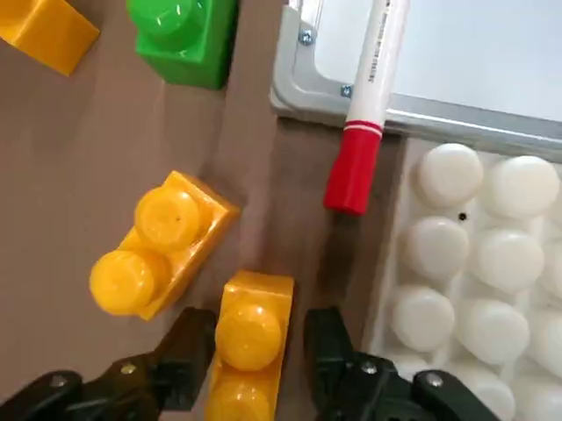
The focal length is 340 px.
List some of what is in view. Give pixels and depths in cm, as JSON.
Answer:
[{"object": "pen", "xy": [369, 96], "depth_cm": 13.2}, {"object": "yellow block", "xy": [253, 306], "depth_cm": 13.6}]

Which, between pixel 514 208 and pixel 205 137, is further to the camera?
pixel 205 137

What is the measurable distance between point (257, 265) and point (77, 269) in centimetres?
10.2

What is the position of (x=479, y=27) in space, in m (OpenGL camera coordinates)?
(0.089, 0.084, -0.152)

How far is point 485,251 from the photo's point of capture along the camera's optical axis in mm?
143

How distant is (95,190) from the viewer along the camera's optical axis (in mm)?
189

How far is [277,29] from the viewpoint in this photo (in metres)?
0.181

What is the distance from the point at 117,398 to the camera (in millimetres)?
88

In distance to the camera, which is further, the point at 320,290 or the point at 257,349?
the point at 320,290

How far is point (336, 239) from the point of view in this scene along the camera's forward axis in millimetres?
183

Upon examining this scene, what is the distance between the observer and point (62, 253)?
0.191 m

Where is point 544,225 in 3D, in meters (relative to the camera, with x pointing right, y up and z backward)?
(0.112, -0.005, -0.145)

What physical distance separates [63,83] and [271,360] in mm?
185

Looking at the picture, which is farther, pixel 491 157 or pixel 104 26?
pixel 104 26

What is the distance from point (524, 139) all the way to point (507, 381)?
106mm

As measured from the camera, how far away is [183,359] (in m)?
0.104

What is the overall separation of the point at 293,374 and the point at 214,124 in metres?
0.143

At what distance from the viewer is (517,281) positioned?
14.2 centimetres
